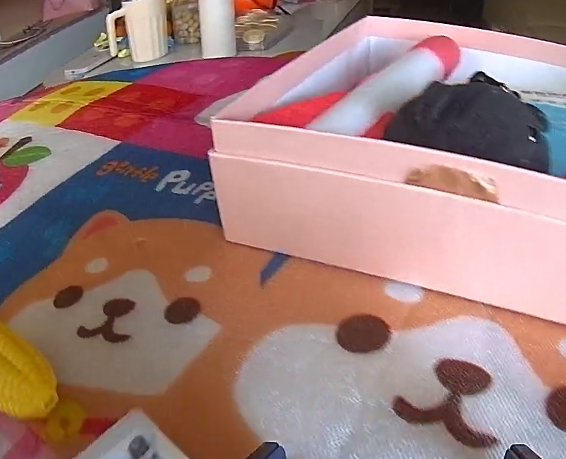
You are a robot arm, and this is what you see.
Q1. Tell me whether the spot at (245, 15) is closer to the camera than the spot at (368, 147).
A1. No

Q2. How much farther than the spot at (259, 139) is the red cap at (439, 51) from the camera? In cm, please.
A2. 9 cm

Q3. how much further is the spot at (75, 152) than the spot at (457, 48) from the cam
In cm, please.
A3. 7 cm

Q4. Which sits in front relative to the camera, the spot at (88, 285) or the spot at (467, 87)?
A4. The spot at (467, 87)

Q5. Tell me the distance between the spot at (259, 139) and the spot at (467, 87). In cm, please.
A5. 9 cm

Q6. How far is it from the spot at (457, 48) over to the spot at (75, 152)? In cm, please.
A6. 28 cm

